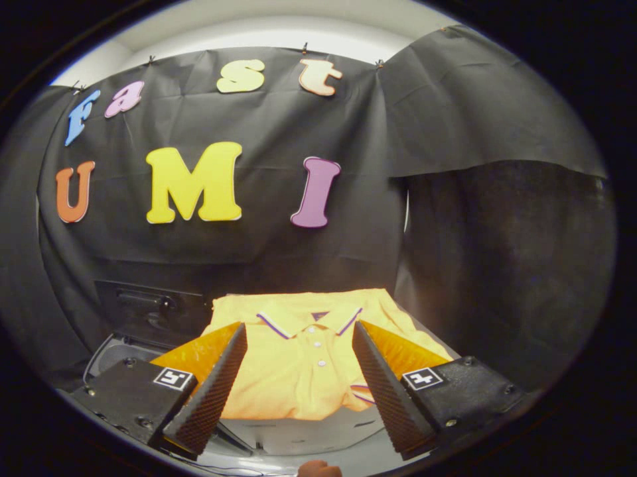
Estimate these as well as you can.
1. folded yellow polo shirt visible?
yes
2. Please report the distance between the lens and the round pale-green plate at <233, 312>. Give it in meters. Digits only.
round pale-green plate not found
